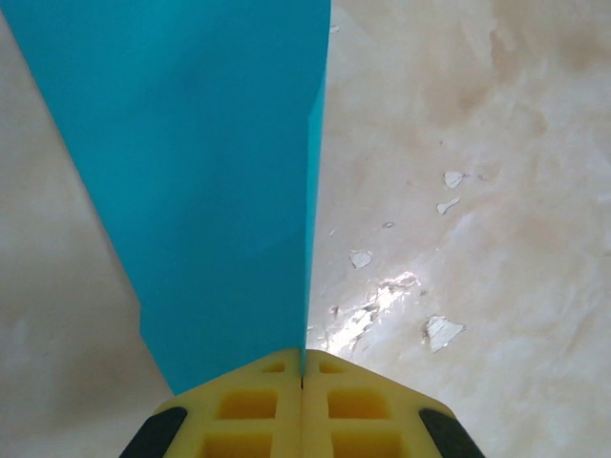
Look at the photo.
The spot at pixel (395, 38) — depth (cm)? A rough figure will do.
13cm.
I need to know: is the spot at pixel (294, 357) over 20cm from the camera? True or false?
False.
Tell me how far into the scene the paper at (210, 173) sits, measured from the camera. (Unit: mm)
117mm.
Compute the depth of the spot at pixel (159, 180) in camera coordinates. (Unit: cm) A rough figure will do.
11cm.
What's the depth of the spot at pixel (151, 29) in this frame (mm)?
112mm.
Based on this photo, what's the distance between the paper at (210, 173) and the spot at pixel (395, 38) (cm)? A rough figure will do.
8cm.
